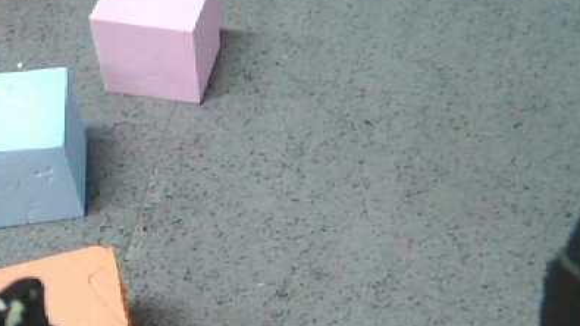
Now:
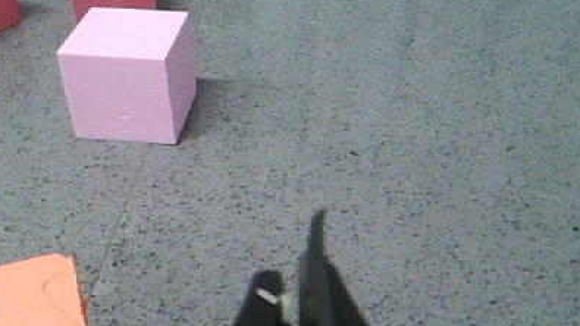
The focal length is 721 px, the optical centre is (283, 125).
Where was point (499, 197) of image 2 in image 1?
[501, 178]
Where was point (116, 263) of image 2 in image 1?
[146, 228]
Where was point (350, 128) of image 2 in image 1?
[366, 94]
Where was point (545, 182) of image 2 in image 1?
[546, 164]
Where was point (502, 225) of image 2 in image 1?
[501, 208]
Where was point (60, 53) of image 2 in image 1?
[93, 15]
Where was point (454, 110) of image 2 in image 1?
[467, 79]
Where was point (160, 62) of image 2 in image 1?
[188, 33]
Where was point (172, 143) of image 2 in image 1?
[196, 102]
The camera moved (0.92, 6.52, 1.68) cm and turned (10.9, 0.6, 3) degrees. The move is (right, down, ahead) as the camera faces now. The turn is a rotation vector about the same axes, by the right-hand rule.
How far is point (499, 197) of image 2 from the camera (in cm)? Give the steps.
Match in image 1: (501, 178)
Lens distortion: small
Without the rotation = (501, 178) rotated by (-10.9, -0.6, -3) degrees = (506, 307)
Disparity in y = 307 - 197 = 110 px
Pixels from centre = 307 - 125 = 182 px
Depth = (focal length * move down - pixels from centre * move ahead) / disparity = (721 * 6.52 - 182 * 1.68) / 110 = (4700.92 - 305.76) / 110 = 4395.16 / 110 = 40.0 cm
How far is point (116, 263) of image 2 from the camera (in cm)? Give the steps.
Match in image 1: (146, 228)
Lens distortion: small
Without the rotation = (146, 228) rotated by (-10.9, -0.6, -3) degrees = (141, 382)
Disparity in y = 382 - 263 = 119 px
Pixels from centre = 382 - 125 = 257 px
Depth = (focal length * move down - pixels from centre * move ahead) / disparity = (721 * 6.52 - 257 * 1.68) / 119 = (4700.92 - 431.76) / 119 = 4269.16 / 119 = 35.9 cm
